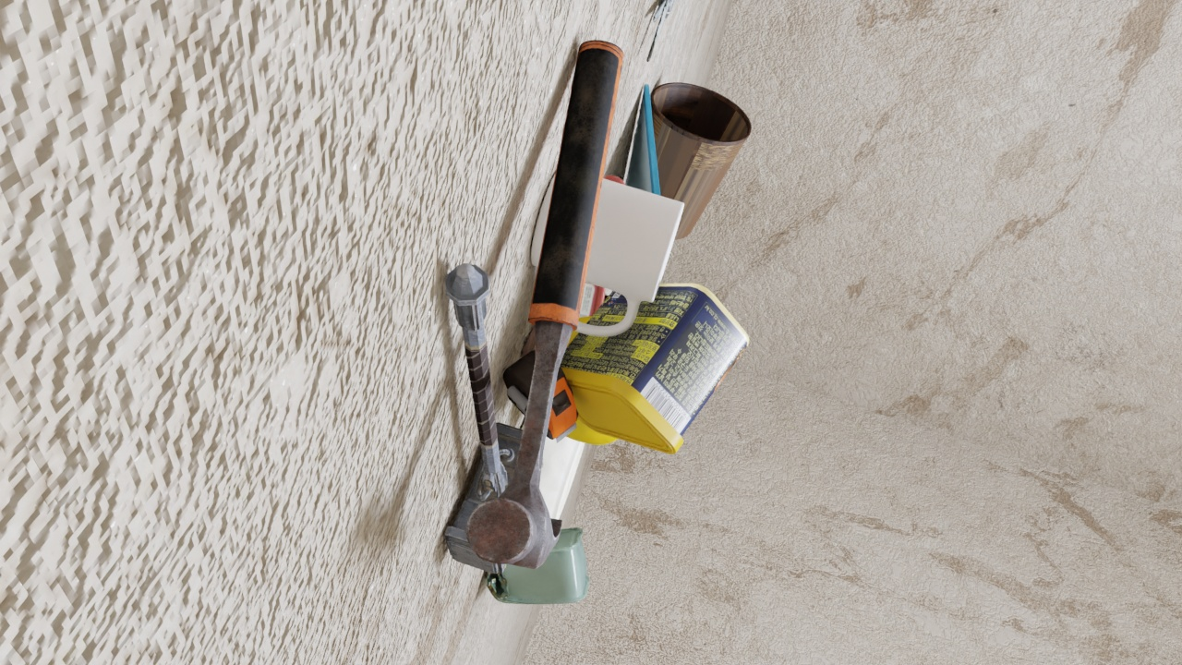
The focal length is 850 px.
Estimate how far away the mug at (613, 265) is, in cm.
60.6
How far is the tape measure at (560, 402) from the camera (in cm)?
62.8
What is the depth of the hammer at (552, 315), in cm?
49.8
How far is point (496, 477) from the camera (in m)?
0.50
